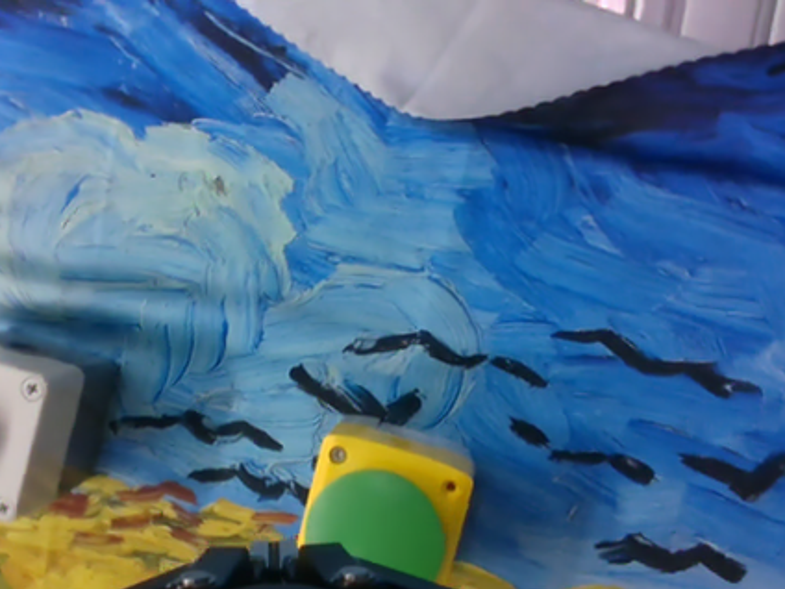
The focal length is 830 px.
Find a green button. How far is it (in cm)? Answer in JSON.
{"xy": [371, 512], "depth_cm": 35.8}
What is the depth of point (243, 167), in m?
0.446
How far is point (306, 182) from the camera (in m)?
0.440
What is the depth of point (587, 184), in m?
0.412
